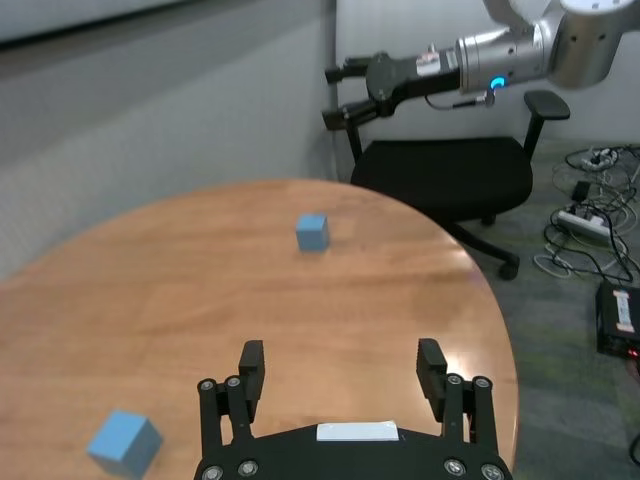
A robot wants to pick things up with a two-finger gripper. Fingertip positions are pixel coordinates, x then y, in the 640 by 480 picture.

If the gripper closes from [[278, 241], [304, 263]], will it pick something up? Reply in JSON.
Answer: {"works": false, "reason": "slips"}

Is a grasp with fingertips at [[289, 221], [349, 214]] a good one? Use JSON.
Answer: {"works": false, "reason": "misses"}

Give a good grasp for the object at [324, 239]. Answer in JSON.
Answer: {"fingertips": [[292, 239], [337, 239]]}

